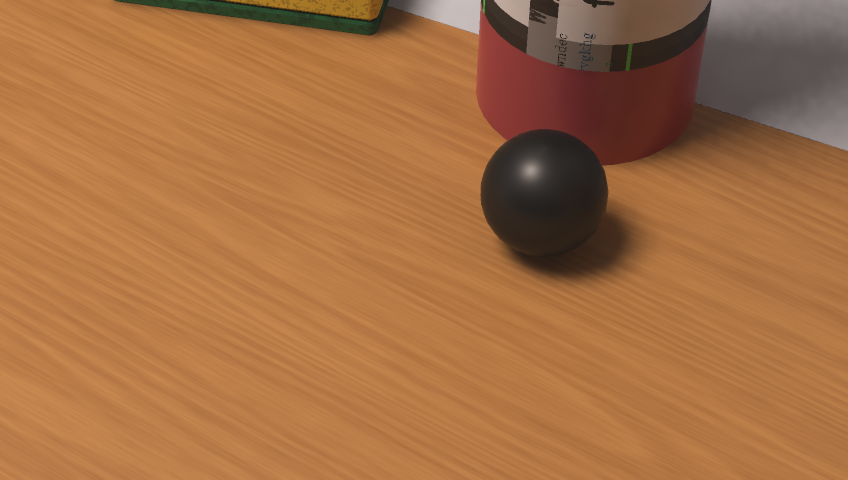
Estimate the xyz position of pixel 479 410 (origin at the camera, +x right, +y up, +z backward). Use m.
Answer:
(0.016, -0.050, -0.533)

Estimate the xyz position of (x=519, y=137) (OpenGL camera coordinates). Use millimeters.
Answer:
(29, 32, -565)

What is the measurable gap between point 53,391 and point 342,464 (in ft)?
0.292

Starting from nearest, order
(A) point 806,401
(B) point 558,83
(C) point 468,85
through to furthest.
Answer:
(A) point 806,401
(B) point 558,83
(C) point 468,85

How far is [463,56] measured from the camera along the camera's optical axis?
0.653 meters

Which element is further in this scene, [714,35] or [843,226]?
[714,35]

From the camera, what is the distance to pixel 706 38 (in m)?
0.663

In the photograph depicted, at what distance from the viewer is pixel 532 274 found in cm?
57.4

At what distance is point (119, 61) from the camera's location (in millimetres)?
646

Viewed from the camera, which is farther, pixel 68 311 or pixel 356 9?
pixel 356 9

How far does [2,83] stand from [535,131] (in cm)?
19.5

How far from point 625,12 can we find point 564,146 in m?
0.047

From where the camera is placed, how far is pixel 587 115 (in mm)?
597

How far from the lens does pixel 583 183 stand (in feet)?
1.822

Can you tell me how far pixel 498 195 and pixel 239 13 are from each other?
153 millimetres

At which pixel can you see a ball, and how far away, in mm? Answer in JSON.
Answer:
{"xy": [544, 193], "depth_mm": 552}

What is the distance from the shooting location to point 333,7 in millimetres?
653

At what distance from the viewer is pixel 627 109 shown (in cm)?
59.6
